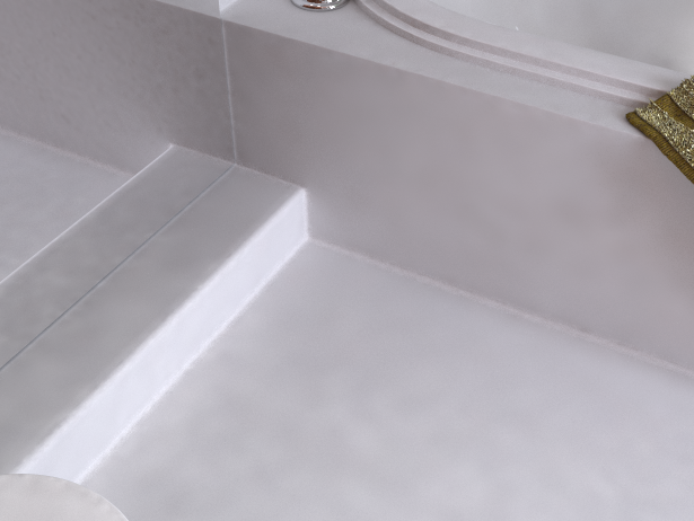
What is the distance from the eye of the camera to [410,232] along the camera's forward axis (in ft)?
6.26

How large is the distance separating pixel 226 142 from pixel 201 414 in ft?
1.82

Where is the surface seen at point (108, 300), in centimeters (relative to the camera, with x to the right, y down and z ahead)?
(-40, 7, 174)

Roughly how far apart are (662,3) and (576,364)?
38.3 inches

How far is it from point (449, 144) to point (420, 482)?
22.5 inches

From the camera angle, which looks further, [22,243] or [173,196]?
[173,196]

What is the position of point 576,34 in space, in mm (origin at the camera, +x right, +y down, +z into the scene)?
(559, -553, 2388)

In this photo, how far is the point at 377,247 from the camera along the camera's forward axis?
1.98 metres

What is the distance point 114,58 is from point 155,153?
0.23 metres

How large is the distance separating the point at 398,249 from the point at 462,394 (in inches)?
13.6

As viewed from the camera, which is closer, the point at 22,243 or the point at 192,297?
the point at 22,243

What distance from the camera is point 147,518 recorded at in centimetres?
156

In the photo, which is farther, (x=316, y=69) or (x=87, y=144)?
(x=316, y=69)

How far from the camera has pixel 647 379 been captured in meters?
1.75

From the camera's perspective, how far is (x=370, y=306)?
75.1 inches

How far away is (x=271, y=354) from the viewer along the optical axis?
5.96ft

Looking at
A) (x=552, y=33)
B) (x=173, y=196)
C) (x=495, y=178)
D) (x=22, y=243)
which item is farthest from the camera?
(x=552, y=33)

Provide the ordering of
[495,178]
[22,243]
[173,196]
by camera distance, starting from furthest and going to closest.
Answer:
[173,196]
[495,178]
[22,243]

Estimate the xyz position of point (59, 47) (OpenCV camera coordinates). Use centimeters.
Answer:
(-42, -31, 149)

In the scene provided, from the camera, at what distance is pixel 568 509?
5.09 ft

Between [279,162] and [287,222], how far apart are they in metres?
0.12

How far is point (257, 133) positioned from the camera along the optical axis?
1958mm

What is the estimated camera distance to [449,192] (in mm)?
1798
